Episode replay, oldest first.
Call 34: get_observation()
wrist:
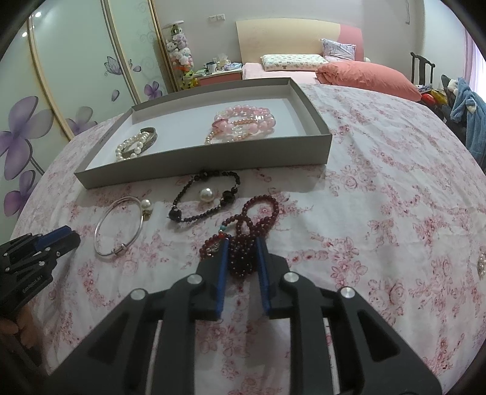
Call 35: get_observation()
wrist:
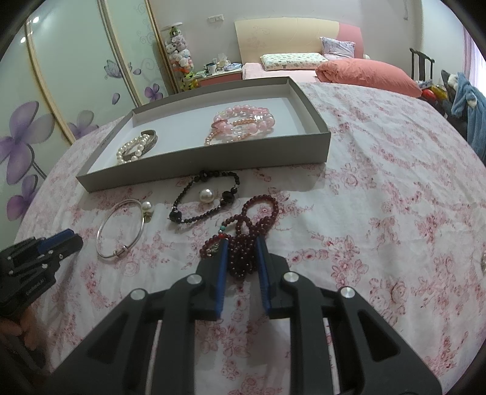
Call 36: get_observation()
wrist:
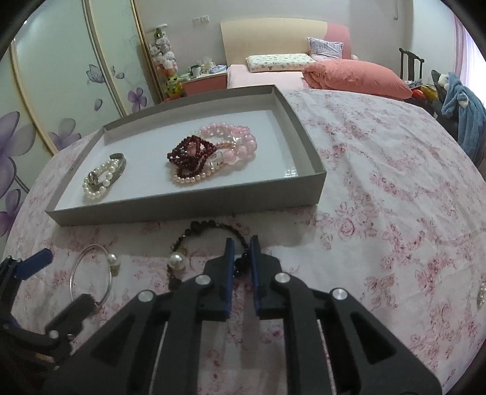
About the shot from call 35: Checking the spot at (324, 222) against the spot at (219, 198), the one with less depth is the spot at (324, 222).
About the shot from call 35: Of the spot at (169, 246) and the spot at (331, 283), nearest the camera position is the spot at (331, 283).
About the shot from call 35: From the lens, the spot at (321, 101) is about 26.6 centimetres away.
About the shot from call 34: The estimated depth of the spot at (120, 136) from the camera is 28.6 centimetres.
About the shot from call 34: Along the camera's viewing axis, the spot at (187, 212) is 15.8 centimetres out.
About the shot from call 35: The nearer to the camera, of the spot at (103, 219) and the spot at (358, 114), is the spot at (103, 219).
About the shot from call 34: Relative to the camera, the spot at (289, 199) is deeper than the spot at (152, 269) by 2.5 centimetres.
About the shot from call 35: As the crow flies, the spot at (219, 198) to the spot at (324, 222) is 9.1 centimetres.
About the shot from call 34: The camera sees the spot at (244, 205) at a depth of 15.2 centimetres.
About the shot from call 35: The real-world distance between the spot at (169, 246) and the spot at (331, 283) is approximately 12.4 centimetres.
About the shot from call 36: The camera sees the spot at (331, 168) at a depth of 16.8 centimetres.
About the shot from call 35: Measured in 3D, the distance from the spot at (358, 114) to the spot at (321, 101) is 6.9 centimetres.
